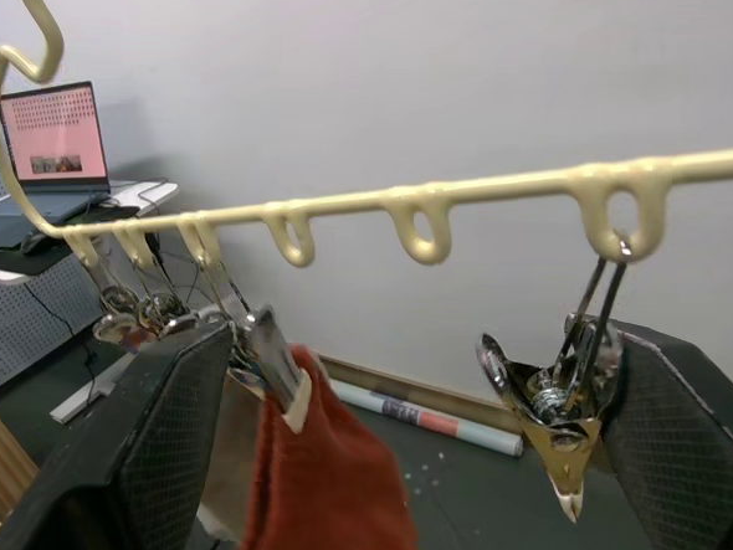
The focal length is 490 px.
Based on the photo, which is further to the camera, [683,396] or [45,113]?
[45,113]

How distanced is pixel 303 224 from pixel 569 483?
81mm

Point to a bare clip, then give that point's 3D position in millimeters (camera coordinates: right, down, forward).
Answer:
[564,407], at (37, 25, 90)

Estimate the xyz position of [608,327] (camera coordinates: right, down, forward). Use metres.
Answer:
(0.043, 0.009, 0.087)

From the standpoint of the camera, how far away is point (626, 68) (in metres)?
0.66

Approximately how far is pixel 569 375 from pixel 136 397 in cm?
7.5

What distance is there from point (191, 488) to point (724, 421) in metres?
0.08

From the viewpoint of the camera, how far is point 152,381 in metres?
0.07

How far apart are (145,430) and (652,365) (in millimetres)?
77

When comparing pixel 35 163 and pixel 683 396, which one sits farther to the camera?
pixel 35 163

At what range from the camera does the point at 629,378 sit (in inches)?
3.23

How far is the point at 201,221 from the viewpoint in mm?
106

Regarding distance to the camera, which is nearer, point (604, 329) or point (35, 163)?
point (604, 329)

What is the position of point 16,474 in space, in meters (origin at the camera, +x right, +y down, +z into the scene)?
(-0.319, 0.183, 0.429)

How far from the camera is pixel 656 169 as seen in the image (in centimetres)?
7.1

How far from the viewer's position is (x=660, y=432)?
0.07 metres

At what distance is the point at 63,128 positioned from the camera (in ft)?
3.48

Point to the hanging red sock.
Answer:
[323, 508]

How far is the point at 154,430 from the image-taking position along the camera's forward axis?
0.216 feet
